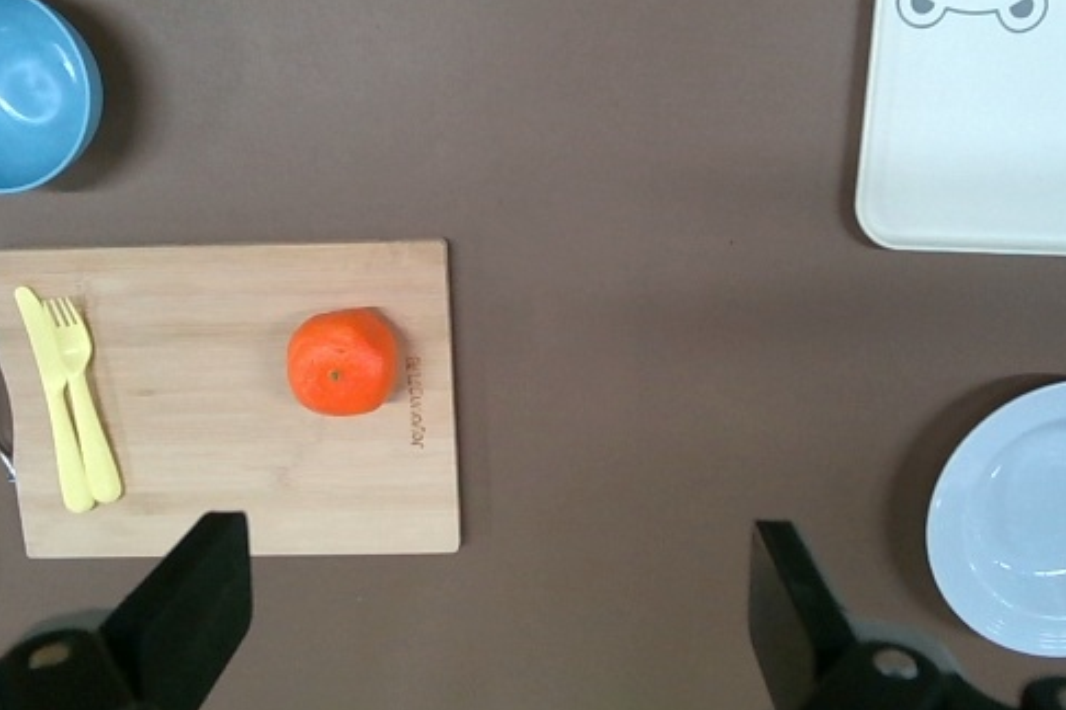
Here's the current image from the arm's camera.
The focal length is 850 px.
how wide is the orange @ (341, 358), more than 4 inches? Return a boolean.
False
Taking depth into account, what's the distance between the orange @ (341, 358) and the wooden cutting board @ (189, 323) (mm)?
136 millimetres.
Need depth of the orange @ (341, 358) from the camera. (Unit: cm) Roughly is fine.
55 centimetres.
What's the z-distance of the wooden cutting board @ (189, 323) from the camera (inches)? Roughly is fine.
24 inches.
